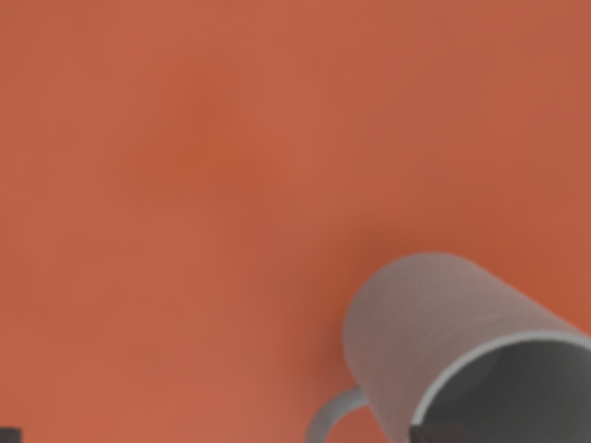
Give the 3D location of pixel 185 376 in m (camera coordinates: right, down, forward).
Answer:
(-0.056, 0.080, 0.338)

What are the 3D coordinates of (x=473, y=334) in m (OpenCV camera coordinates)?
(0.061, 0.040, 0.241)

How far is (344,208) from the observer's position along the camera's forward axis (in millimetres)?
333

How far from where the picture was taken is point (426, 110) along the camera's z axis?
329mm

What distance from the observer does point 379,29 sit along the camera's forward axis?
12.56 inches

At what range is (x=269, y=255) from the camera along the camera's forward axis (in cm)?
33.2

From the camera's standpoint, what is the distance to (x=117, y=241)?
0.320 m

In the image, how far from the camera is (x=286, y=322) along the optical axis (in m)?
0.340

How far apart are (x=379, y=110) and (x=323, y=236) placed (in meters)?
0.064

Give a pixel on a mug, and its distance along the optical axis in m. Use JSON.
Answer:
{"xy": [501, 395], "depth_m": 0.336}

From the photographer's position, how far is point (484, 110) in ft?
1.092

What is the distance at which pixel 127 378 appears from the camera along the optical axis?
334 mm
